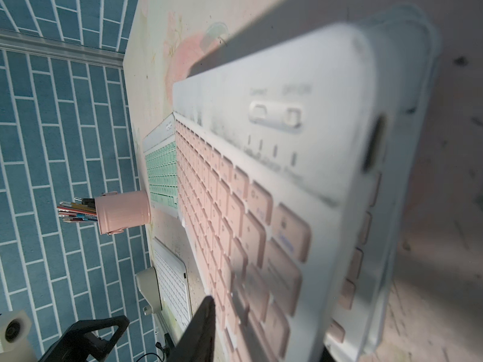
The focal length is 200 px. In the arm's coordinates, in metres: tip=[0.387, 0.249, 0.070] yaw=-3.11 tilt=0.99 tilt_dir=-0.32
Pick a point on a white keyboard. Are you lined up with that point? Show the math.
White keyboard: at (169, 265)
Spot straight below the gripper: (244, 303)
Gap right in the picture ≈ -0.346 m
Gap up in the picture ≈ -0.160 m (measured parallel to the ground, though from here the point appears above the landing spot)
Picture right, in the arm's axes = (cos(yaw), sin(yaw)) = (cos(-3.11), sin(-3.11)) = (-1.000, -0.032)
Picture up, in the arm's axes = (-sin(yaw), cos(yaw)) = (0.032, -1.000)
Move = gap right × picture right + gap up × picture up = -0.346 × (-1.000, -0.032) + (-0.160) × (0.032, -1.000) = (0.341, 0.171) m
Goal = tip + move = (0.387, 0.249) + (0.341, 0.171) = (0.728, 0.420) m
Distance to move = √(0.341² + 0.171²) = 0.381 m
Lined up (within 0.02 m)? 0.381 ≥ 0.02, so no
